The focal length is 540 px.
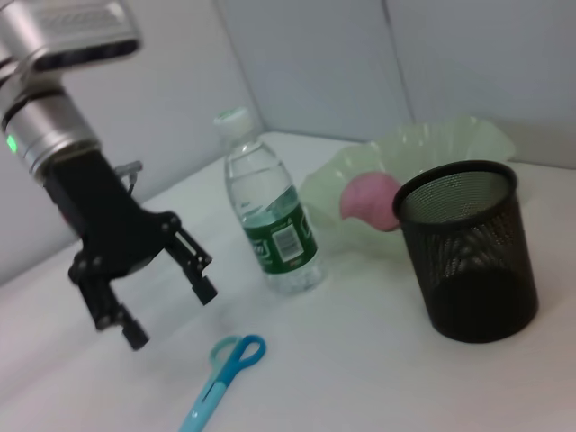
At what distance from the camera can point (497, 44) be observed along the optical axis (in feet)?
1.719

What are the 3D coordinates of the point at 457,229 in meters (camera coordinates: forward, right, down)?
(0.339, 0.101, 0.007)

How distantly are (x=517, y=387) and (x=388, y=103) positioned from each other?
439mm

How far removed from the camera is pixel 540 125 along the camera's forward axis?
1.752 ft

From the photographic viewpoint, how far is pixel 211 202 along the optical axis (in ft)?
2.632

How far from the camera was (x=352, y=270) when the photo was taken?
51.6 cm

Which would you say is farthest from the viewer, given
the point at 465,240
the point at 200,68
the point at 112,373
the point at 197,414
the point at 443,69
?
the point at 200,68

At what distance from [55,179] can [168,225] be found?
0.085m

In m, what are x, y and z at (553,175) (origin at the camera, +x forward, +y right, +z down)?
(0.533, 0.251, -0.040)

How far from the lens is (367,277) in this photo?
0.498 metres

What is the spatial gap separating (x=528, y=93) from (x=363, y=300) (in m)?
0.257

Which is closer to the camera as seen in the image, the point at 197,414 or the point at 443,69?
the point at 197,414

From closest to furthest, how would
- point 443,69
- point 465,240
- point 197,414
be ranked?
point 465,240
point 197,414
point 443,69

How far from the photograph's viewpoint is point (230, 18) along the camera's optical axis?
0.907 metres

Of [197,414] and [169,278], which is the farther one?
[169,278]

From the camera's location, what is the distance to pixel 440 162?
23.52 inches

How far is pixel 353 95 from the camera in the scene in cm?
75.1

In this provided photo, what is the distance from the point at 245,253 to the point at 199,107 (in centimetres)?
41.1

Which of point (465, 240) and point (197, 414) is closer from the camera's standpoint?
point (465, 240)

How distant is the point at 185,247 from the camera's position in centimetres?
43.2

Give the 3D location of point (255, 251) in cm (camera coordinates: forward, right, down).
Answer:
(50.7, -3.6, 3.2)

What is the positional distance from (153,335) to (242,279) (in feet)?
0.344

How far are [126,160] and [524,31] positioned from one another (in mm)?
637
